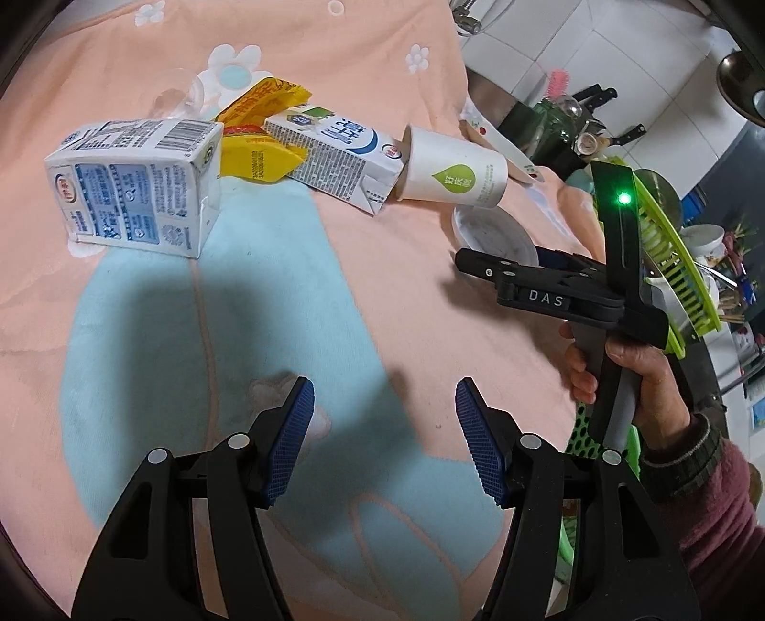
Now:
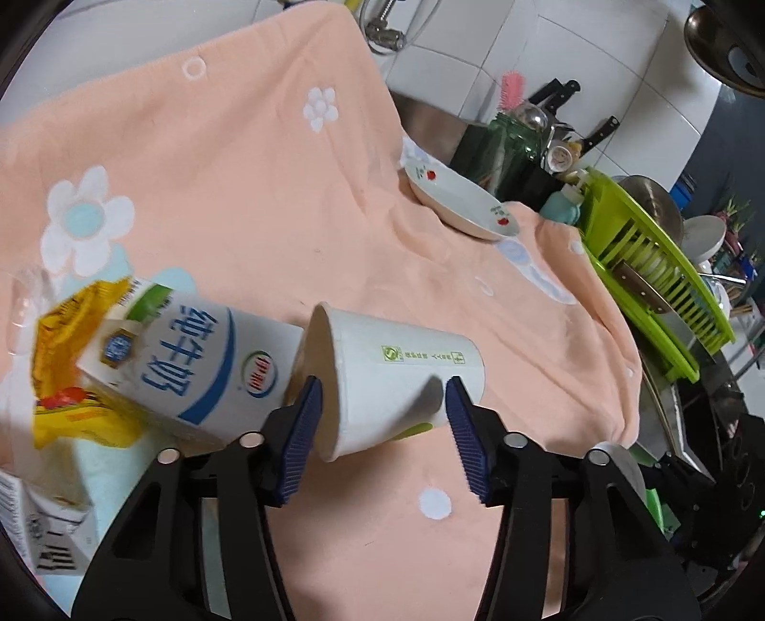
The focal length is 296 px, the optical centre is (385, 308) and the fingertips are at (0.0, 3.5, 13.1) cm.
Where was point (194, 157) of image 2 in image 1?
[325, 64]
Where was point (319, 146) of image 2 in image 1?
[411, 82]
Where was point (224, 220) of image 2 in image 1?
[341, 107]
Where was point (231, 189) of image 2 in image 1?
[347, 91]
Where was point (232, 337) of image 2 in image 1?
[375, 135]
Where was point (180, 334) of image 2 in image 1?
[343, 127]
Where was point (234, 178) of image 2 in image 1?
[350, 85]
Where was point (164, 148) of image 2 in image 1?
[306, 52]
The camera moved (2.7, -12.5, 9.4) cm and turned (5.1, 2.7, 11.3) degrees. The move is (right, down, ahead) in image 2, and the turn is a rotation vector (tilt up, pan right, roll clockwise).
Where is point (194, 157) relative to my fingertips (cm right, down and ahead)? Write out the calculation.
Match in image 1: (325, 64)
Lens distortion: too large to triangulate
Depth by eye ≈ 19.5 cm
Right of the camera ≈ -16.8 cm
Down from the camera ≈ -13.3 cm
Offset = (right, down, depth) - fingertips = (-16.8, -13.3, 19.5) - (0.0, 3.5, 13.1) = (-16.8, -16.8, 6.4) cm
Is that point where the fingertips would close? no
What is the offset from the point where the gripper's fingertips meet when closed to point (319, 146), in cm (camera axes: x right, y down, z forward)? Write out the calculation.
Match in image 1: (411, 82)
Lens distortion: too large to triangulate
Depth by eye ≈ 25.4 cm
Right of the camera ≈ -6.4 cm
Down from the camera ≈ -16.0 cm
Offset = (right, down, depth) - fingertips = (-6.4, -16.0, 25.4) - (0.0, 3.5, 13.1) = (-6.4, -19.5, 12.3) cm
Is that point where the fingertips would close? no
